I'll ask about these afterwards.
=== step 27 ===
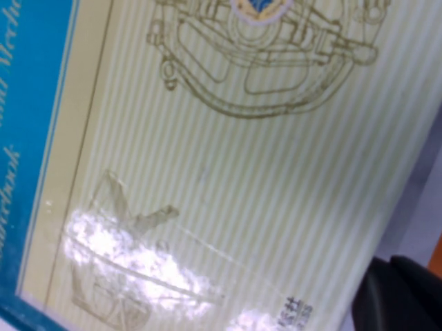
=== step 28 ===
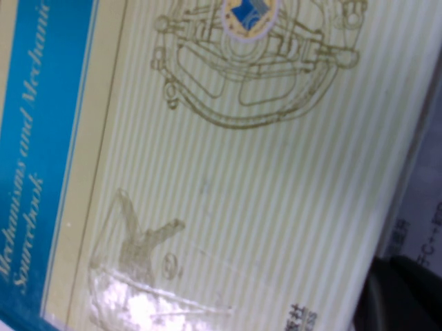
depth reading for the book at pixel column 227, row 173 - 5 in
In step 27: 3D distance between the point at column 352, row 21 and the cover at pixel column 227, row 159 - 2 in
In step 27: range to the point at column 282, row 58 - 4 in
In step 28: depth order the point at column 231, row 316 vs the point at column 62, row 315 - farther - the point at column 62, row 315
